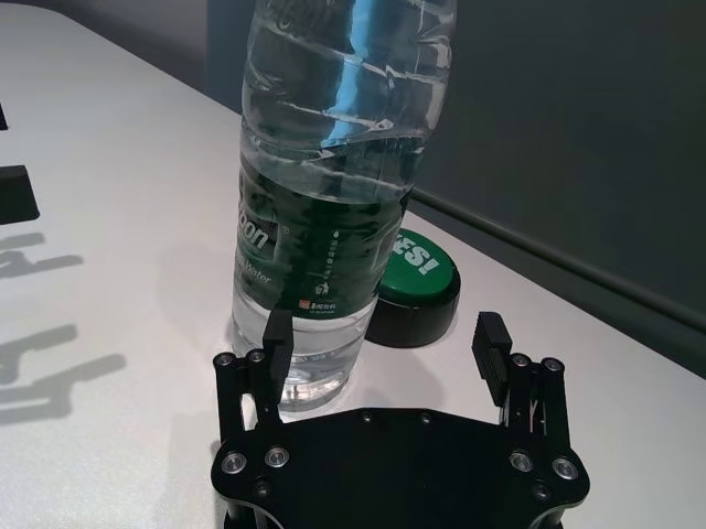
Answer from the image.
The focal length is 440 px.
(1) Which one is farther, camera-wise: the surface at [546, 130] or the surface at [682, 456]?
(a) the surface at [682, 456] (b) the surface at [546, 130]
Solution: (b) the surface at [546, 130]
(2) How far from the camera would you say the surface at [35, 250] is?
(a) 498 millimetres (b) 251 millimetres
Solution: (b) 251 millimetres
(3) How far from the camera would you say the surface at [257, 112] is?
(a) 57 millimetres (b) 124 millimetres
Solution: (b) 124 millimetres
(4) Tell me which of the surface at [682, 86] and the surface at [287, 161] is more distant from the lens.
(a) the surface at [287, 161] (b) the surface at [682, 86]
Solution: (b) the surface at [682, 86]
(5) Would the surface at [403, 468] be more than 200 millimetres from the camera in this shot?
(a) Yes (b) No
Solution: (b) No
